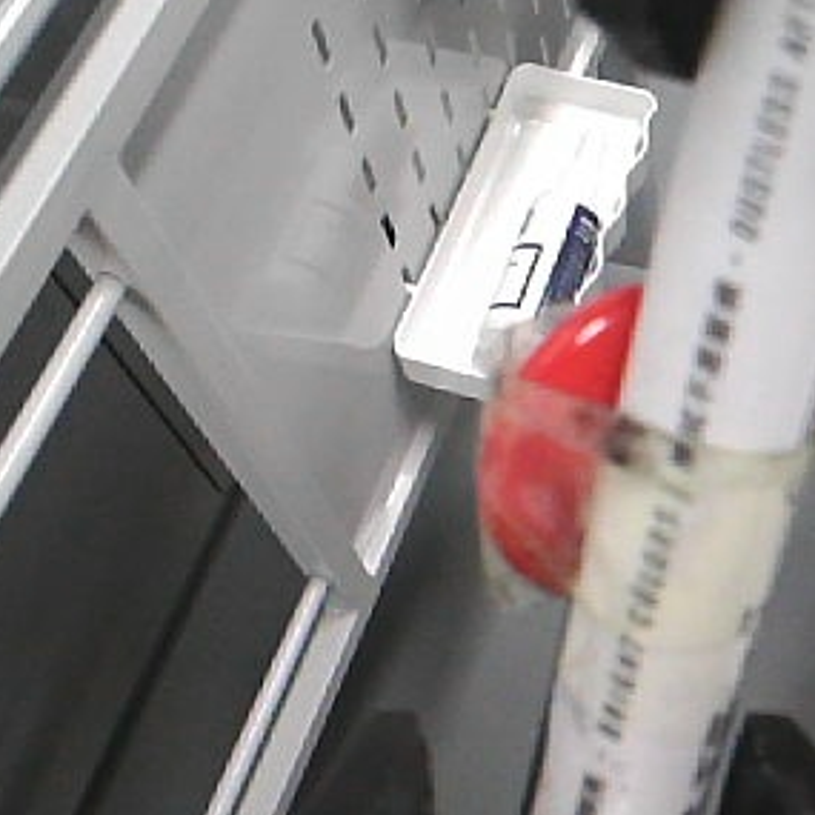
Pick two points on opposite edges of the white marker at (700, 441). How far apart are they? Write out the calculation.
True size ≈ 1.2 cm
Endpoints: (632, 423), (800, 468)
Apparent size = sqrt((800 - 632)^2 + (468 - 423)^2) = 174 px
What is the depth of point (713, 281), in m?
0.084
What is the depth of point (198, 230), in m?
0.488
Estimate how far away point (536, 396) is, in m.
0.093
